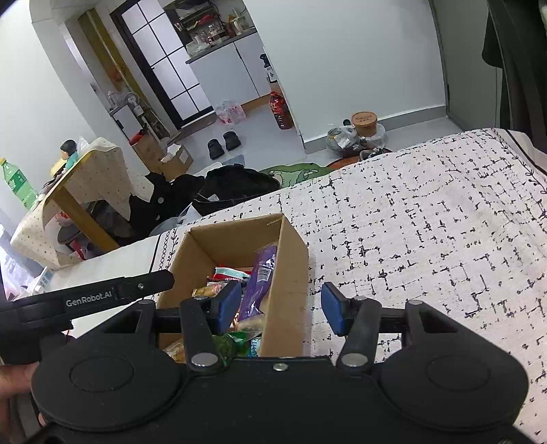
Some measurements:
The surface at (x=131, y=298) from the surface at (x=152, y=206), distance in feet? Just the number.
4.5
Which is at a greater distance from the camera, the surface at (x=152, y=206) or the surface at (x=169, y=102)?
surface at (x=169, y=102)
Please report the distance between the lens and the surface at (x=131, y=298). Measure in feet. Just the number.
0.5
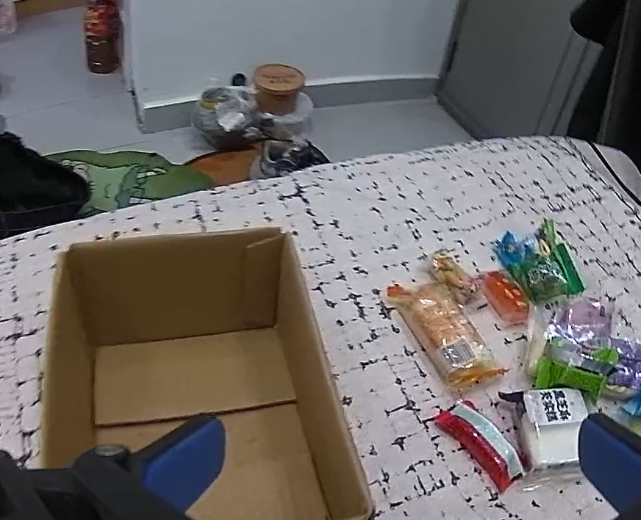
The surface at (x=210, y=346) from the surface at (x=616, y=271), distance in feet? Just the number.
1.3
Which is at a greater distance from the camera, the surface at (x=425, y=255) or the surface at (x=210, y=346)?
surface at (x=425, y=255)
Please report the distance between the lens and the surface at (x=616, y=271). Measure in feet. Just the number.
1.6
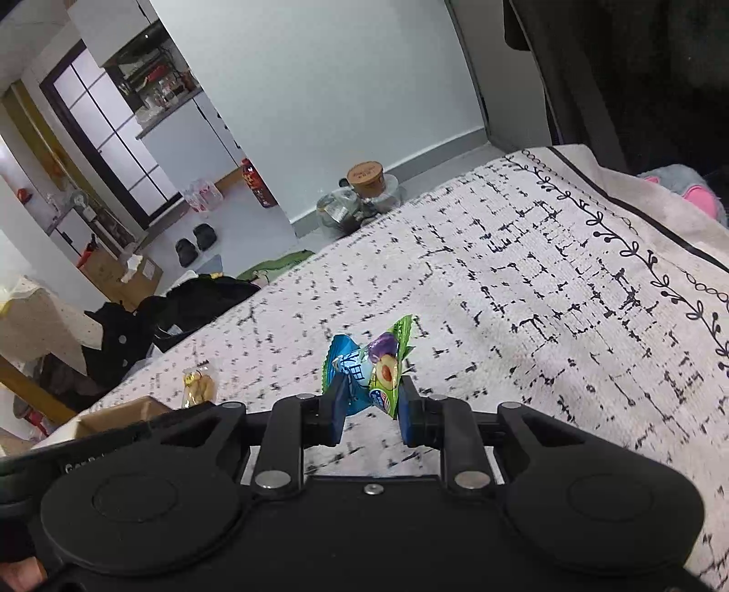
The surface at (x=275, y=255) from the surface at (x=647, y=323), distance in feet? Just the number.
4.4
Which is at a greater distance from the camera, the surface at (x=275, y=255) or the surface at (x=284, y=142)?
surface at (x=275, y=255)
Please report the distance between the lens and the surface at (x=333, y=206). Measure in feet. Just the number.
3.8
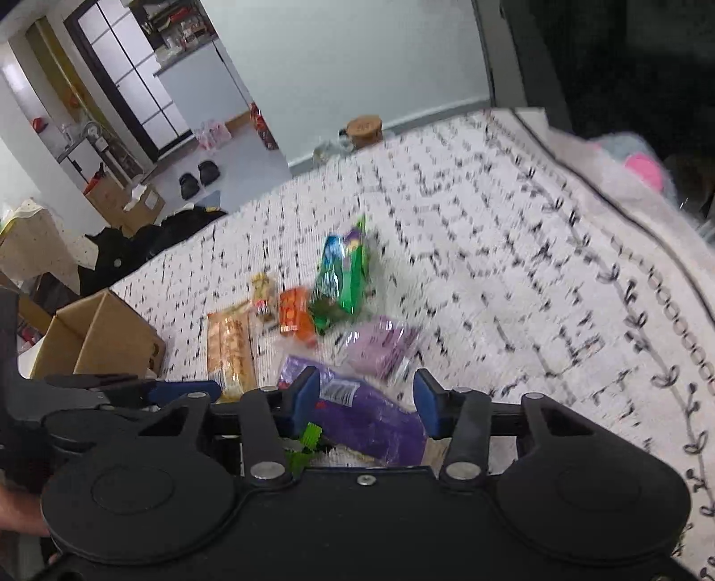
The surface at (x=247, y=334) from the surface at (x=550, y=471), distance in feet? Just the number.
0.9
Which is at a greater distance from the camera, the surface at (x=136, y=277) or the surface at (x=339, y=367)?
surface at (x=136, y=277)
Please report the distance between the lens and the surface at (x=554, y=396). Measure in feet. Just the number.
0.5
